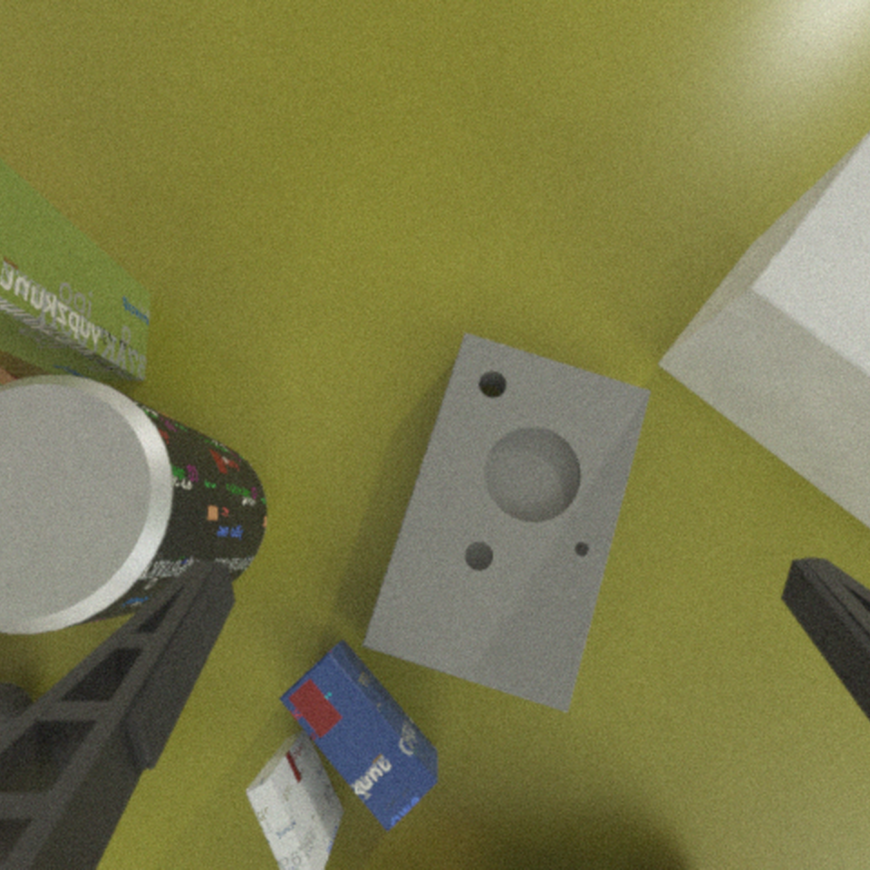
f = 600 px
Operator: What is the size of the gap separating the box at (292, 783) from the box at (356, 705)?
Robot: About 1.1 cm
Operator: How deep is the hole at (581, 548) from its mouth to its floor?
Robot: About 0.4 cm
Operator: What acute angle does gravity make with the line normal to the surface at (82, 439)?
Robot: About 0°
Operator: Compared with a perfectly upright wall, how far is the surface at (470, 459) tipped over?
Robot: About 90°
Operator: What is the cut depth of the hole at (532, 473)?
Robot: About 0.5 cm
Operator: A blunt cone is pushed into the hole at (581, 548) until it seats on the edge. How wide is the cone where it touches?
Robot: About 0.6 cm
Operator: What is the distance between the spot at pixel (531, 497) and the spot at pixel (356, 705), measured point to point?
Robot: About 11.0 cm
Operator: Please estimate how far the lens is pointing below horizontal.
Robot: About 79°
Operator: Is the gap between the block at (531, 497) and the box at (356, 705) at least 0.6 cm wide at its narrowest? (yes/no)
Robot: Yes
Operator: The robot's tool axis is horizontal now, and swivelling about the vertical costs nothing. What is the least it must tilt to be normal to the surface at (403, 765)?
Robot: About 90°
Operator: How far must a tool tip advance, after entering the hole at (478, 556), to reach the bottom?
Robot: About 0.5 cm
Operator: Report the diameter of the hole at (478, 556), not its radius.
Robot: About 1.2 cm
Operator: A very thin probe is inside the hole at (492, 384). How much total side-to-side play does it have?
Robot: About 1.3 cm
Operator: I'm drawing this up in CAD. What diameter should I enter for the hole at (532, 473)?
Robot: About 4.2 cm
